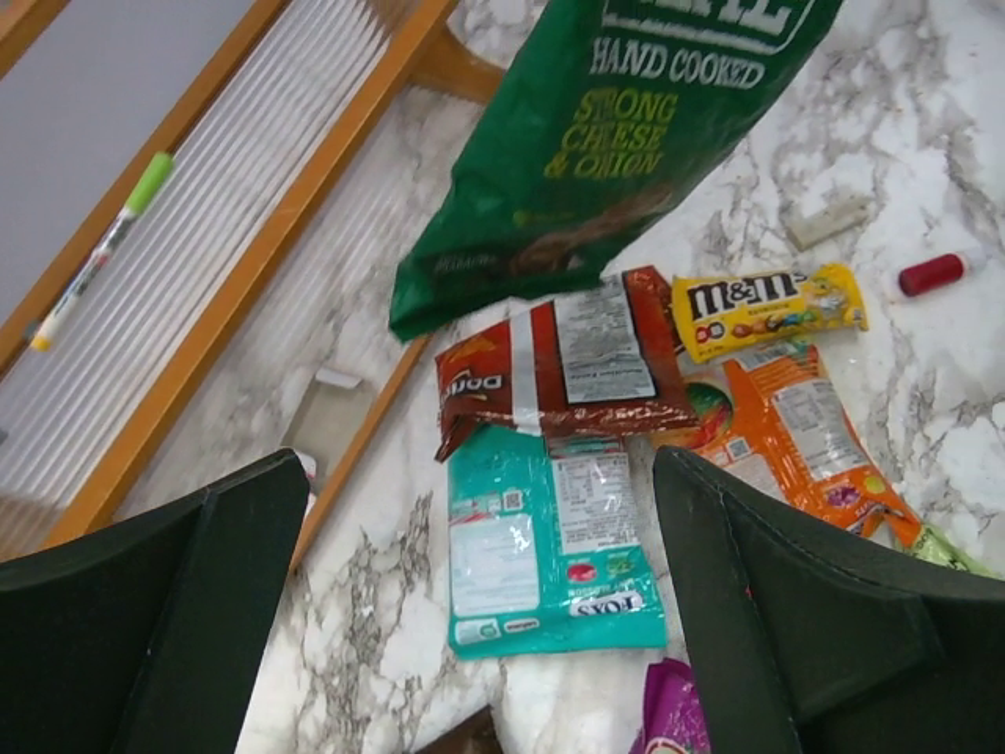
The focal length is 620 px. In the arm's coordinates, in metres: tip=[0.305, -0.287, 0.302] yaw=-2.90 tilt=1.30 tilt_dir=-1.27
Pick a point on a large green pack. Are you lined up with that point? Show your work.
Large green pack: at (625, 98)
Spot straight below the gripper: (587, 576)
Error right in the image ≈ 0.047 m
Error up in the image ≈ 0.152 m
Image right, in the arm's axes = (cos(yaw), sin(yaw)) = (cos(-2.90), sin(-2.90)) = (-0.971, -0.239)
Image up, in the arm's axes = (-sin(yaw), cos(yaw)) = (0.239, -0.971)
Move = error right · image right + error up · image up = 0.047 · (-0.971, -0.239) + 0.152 · (0.239, -0.971) = (-0.009, -0.159) m
Goal = tip + move = (0.305, -0.287) + (-0.009, -0.159) = (0.296, -0.446) m
Distance to move = √((-0.009)² + (-0.159)²) = 0.159 m
Lined up (within 0.02 m)? 0.159 ≥ 0.02, so no
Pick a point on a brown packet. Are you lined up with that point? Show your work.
Brown packet: at (479, 723)
Spot straight below the gripper: (587, 576)
Error right in the image ≈ -0.071 m
Error up in the image ≈ -0.081 m
Image right, in the arm's axes = (cos(yaw), sin(yaw)) = (cos(-2.90), sin(-2.90)) = (-0.971, -0.239)
Image up, in the arm's axes = (-sin(yaw), cos(yaw)) = (0.239, -0.971)
Move = error right · image right + error up · image up = -0.071 · (-0.971, -0.239) + (-0.081) · (0.239, -0.971) = (0.050, 0.096) m
Goal = tip + move = (0.305, -0.287) + (0.050, 0.096) = (0.355, -0.191) m
Distance to move = √(0.050² + 0.096²) = 0.108 m
Lined up (within 0.02 m)? 0.108 ≥ 0.02, so no
